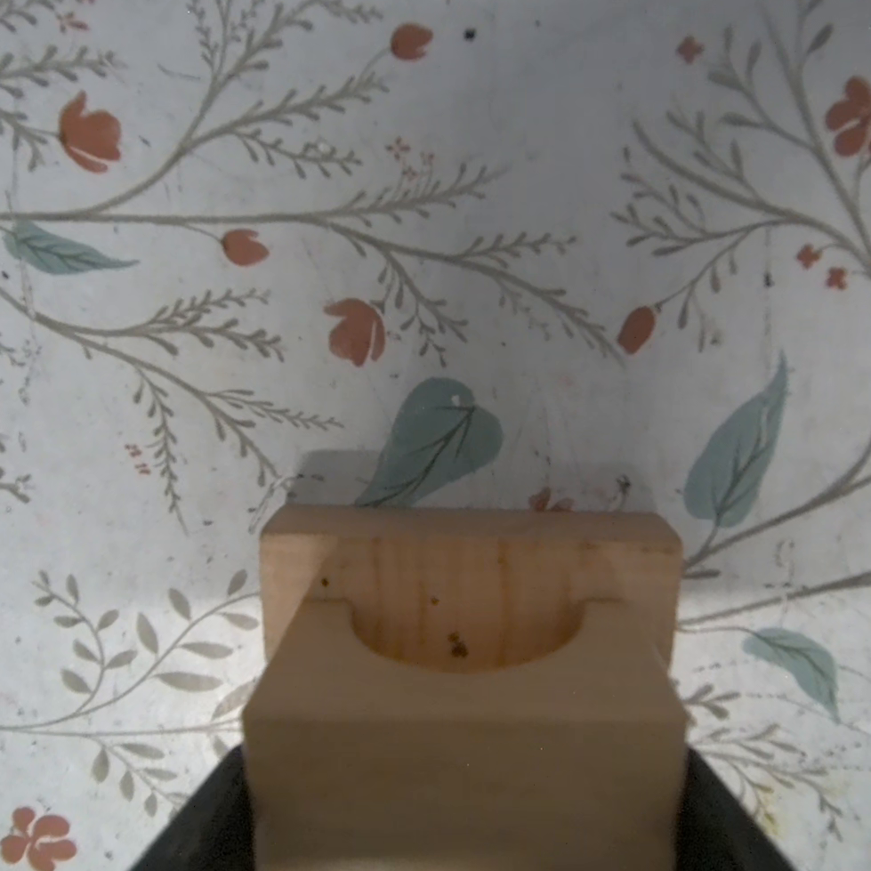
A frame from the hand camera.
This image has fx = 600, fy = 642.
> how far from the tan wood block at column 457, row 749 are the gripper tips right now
0.020 metres
